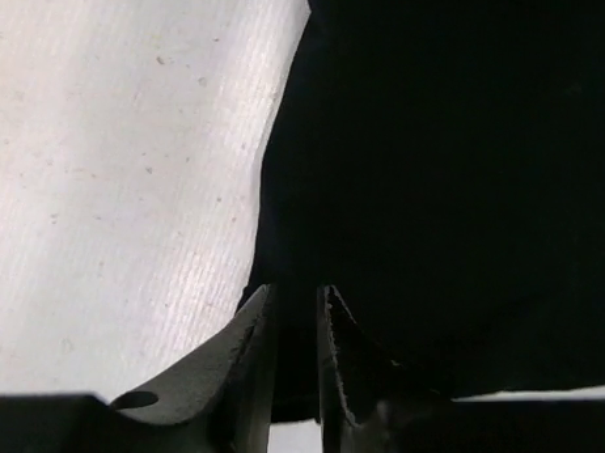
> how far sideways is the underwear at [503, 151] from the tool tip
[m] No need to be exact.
0.08 right
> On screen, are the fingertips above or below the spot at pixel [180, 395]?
above
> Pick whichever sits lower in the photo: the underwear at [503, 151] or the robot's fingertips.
the robot's fingertips
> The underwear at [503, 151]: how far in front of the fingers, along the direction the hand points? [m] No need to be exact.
0.07
